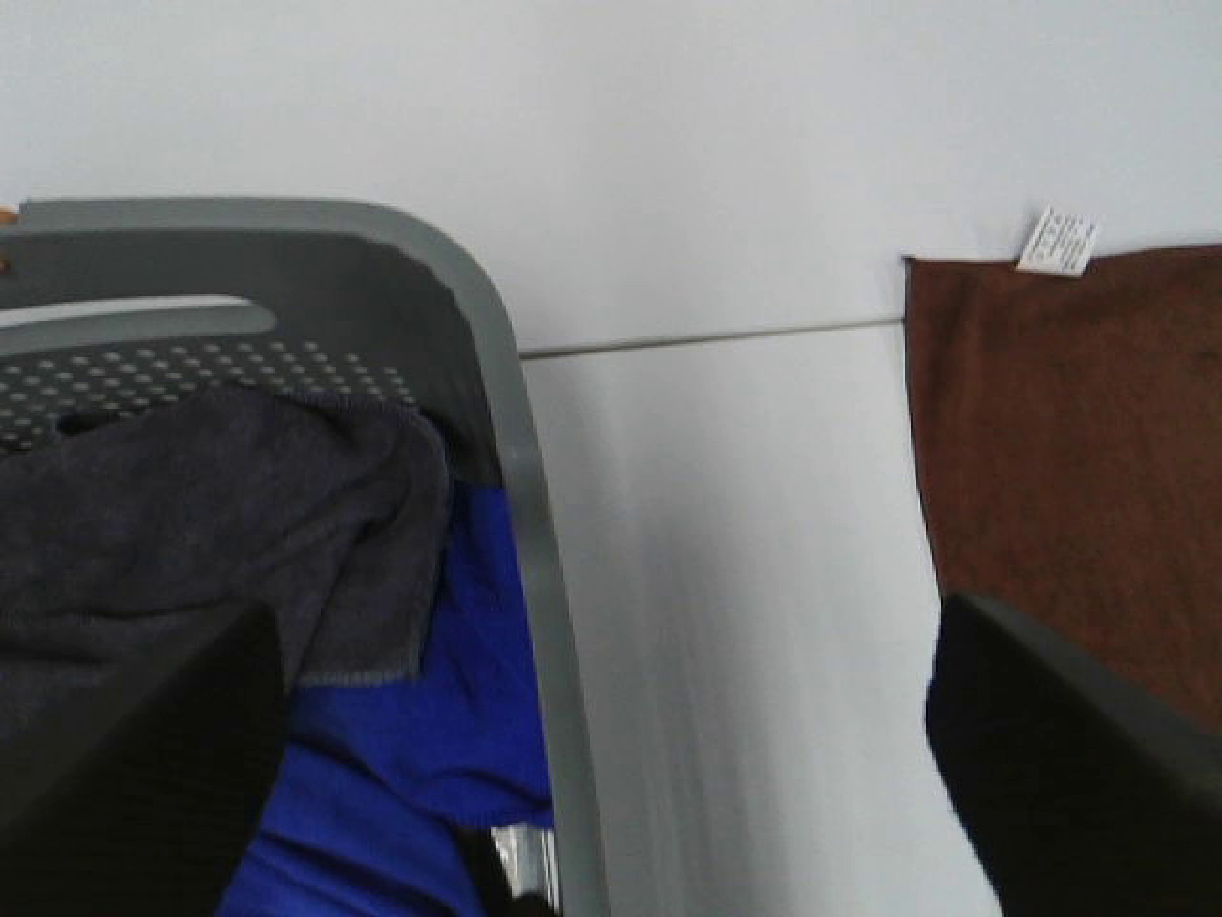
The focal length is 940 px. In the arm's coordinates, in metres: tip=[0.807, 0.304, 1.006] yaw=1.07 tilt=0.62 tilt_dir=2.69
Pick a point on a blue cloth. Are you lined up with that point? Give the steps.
Blue cloth: at (421, 707)
Where the gripper would land if lowered vertically: (613, 665)
Gap right in the image ≈ -0.066 m
Gap up in the image ≈ -0.015 m
Image right, in the arm's axes = (cos(yaw), sin(yaw)) = (cos(1.07), sin(1.07)) = (0.480, 0.877)
Image up, in the arm's axes = (-sin(yaw), cos(yaw)) = (-0.877, 0.480)
Move = gap right · image right + gap up · image up = -0.066 · (0.480, 0.877) + (-0.015) · (-0.877, 0.480) = (-0.019, -0.065) m
New position = tip + move = (0.807, 0.304) + (-0.019, -0.065) = (0.788, 0.239) m
Distance to move = √((-0.019)² + (-0.065)²) = 0.068 m
Lined up (within 0.02 m)? 0.068 ≥ 0.02, so no
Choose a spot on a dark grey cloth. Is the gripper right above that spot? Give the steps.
Dark grey cloth: at (191, 516)
Where the gripper would land if lowered vertically: (613, 665)
Gap right in the image ≈ -0.147 m
Gap up in the image ≈ 0.047 m
Image right, in the arm's axes = (cos(yaw), sin(yaw)) = (cos(1.07), sin(1.07)) = (0.480, 0.877)
Image up, in the arm's axes = (-sin(yaw), cos(yaw)) = (-0.877, 0.480)
Move = gap right · image right + gap up · image up = -0.147 · (0.480, 0.877) + 0.047 · (-0.877, 0.480) = (-0.112, -0.106) m
New position = tip + move = (0.807, 0.304) + (-0.112, -0.106) = (0.695, 0.198) m
Distance to move = √((-0.112)² + (-0.106)²) = 0.154 m
Lined up (within 0.02 m)? 0.154 ≥ 0.02, so no
